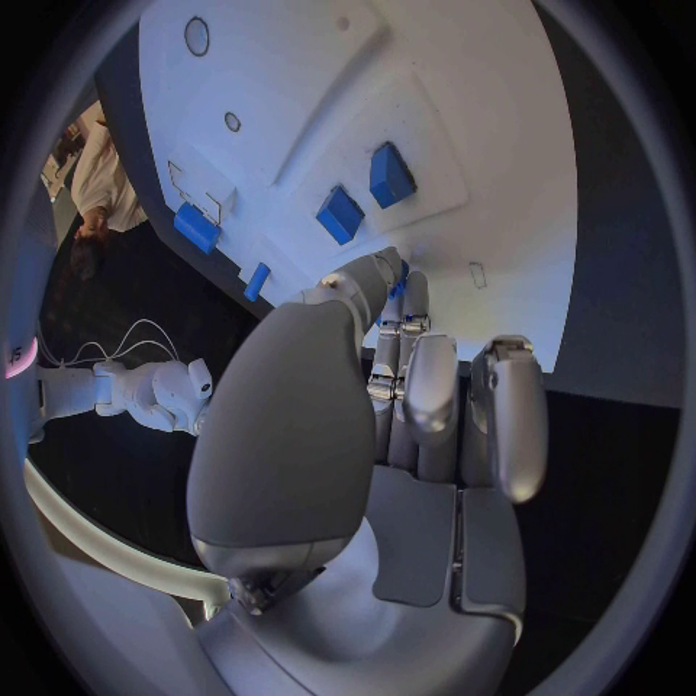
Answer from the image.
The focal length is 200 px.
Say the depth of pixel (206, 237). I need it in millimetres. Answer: The range from the camera to pixel (206, 237) is 188 mm.
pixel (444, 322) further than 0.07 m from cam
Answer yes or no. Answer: yes
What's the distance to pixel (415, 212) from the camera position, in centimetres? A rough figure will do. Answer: Pixel (415, 212) appears at a camera distance of 9 cm.
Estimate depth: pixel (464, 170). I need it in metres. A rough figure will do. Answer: The camera is separated from pixel (464, 170) by 0.06 m.
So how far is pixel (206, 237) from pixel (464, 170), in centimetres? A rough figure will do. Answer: The distance from pixel (206, 237) to pixel (464, 170) is 27 cm.
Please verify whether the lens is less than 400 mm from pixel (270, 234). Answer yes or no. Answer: yes
